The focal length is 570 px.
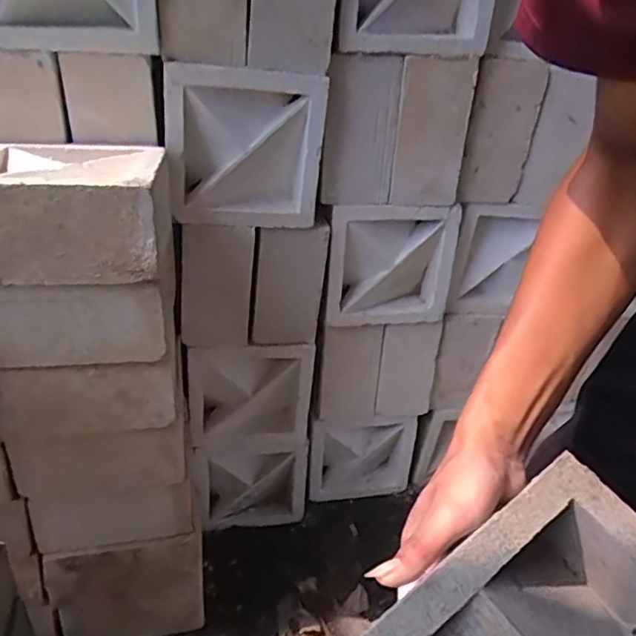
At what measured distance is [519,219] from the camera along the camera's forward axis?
3.087 feet

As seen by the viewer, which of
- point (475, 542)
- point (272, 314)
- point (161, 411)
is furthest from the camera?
point (272, 314)

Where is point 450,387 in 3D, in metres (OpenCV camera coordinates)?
(0.247, 0.129, 1.059)

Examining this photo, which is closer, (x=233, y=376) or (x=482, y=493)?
(x=482, y=493)

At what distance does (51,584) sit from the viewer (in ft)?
2.523

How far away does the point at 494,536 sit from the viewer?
0.324 m

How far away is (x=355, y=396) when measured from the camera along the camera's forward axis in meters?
1.018

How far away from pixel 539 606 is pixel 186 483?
1.759ft

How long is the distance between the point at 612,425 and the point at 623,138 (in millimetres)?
256

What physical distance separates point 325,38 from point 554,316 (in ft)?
1.640

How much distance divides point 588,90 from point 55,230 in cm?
76.6

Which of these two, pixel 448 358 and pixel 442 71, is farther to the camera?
pixel 448 358

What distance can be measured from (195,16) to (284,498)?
0.817 meters

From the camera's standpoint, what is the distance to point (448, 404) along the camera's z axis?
1084 millimetres

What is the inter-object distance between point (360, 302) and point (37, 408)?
491 millimetres

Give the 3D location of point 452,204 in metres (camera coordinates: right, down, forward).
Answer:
(0.205, -0.172, 0.867)

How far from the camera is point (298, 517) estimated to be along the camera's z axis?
1100 millimetres

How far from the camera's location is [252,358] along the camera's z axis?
910mm

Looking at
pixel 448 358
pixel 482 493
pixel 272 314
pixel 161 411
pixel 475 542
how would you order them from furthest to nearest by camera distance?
pixel 448 358, pixel 272 314, pixel 161 411, pixel 482 493, pixel 475 542

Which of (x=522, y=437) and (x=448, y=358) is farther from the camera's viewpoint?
(x=448, y=358)

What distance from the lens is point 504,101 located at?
0.827 meters

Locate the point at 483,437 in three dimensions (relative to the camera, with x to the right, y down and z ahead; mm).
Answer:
(114, 82, 391)

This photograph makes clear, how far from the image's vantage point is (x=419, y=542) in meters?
0.345
